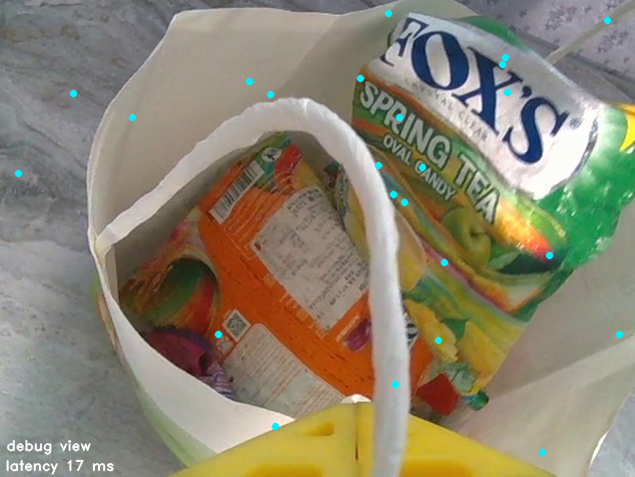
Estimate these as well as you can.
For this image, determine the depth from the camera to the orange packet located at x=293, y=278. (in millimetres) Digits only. 248
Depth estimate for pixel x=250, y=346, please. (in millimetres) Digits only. 254
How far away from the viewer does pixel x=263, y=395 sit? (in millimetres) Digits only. 254
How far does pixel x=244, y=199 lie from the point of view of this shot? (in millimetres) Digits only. 267
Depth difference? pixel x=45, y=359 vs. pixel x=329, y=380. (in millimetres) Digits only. 84
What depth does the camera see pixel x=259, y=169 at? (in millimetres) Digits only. 268
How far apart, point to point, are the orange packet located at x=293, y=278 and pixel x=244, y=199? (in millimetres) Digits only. 50
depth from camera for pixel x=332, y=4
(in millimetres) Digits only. 587
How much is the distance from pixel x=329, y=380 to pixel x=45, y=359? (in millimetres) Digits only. 194
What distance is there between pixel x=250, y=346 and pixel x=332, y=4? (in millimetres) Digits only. 464
